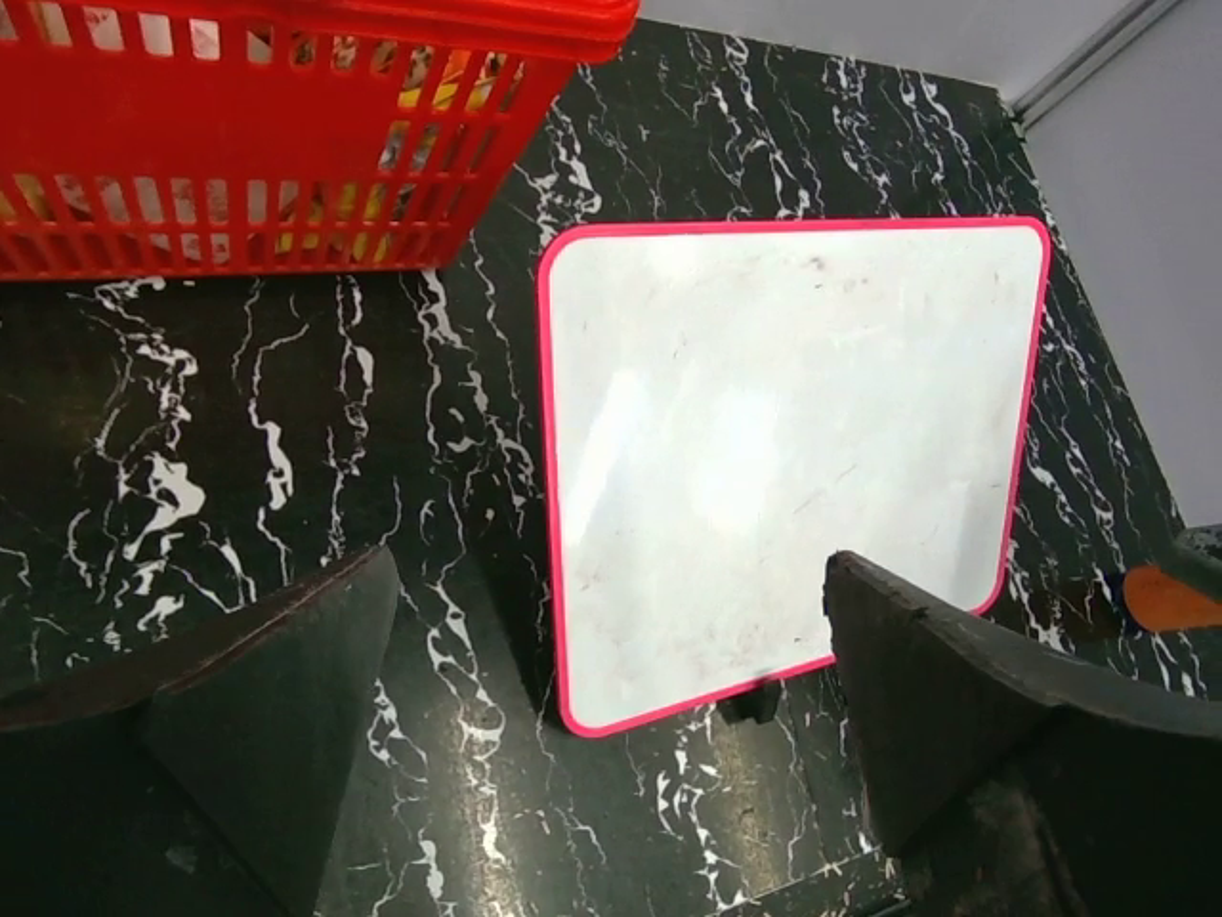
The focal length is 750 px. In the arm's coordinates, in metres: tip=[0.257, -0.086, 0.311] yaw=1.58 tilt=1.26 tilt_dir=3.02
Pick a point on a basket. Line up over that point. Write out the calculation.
Basket: pixel (188, 138)
Going straight down, the gripper lands at: (402, 682)
Error right in the picture: about -0.133 m
Error up in the picture: about 0.208 m
Picture right, in the arm's axes = (cos(yaw), sin(yaw)) = (cos(1.58), sin(1.58)) = (-0.009, 1.000)
Picture up, in the arm's axes = (-sin(yaw), cos(yaw)) = (-1.000, -0.009)
Move = error right * picture right + error up * picture up = -0.133 * (-0.009, 1.000) + 0.208 * (-1.000, -0.009) = (-0.207, -0.135) m
Target = tip + move = (0.257, -0.086) + (-0.207, -0.135) = (0.050, -0.221) m
Length of the move = sqrt((-0.207)^2 + (-0.135)^2) = 0.247 m
Lined up to begin with (within 0.02 m)? 0.247 >= 0.02, so no
